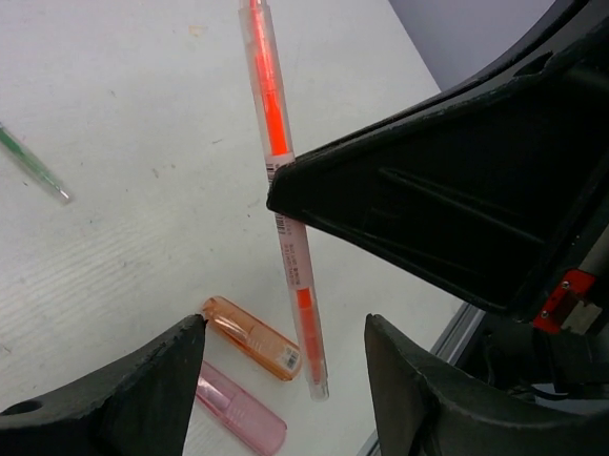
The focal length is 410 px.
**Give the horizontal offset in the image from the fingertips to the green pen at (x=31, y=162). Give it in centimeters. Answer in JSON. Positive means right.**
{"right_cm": -16.1}

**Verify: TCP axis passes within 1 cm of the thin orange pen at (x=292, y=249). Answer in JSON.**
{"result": false}

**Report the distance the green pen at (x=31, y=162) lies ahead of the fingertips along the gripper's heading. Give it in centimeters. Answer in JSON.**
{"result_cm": 12.6}

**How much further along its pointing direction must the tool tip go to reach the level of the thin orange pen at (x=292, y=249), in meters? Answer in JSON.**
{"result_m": 0.016}

